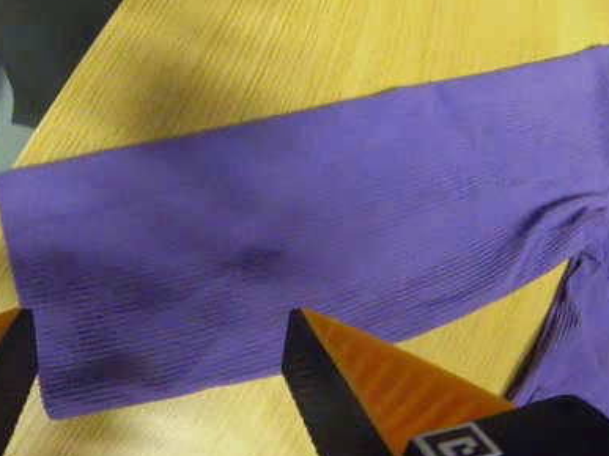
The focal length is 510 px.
Need the closer of the spot at pixel [241, 441] and the spot at pixel [52, 401] to the camera. Reply in plain English. Answer: Looks like the spot at pixel [52, 401].
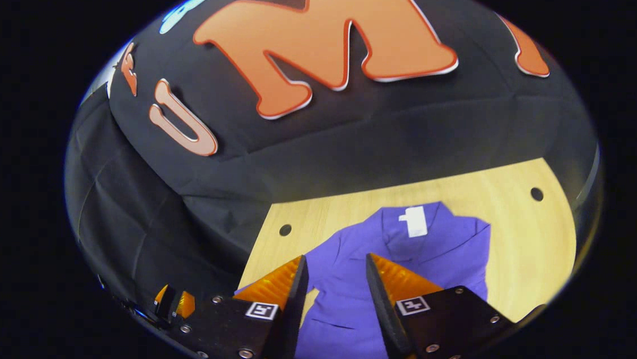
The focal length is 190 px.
Need the closer of the spot at pixel [415, 144] and the spot at pixel [421, 213] to the camera. Reply in plain English. Answer: Looks like the spot at pixel [415, 144].
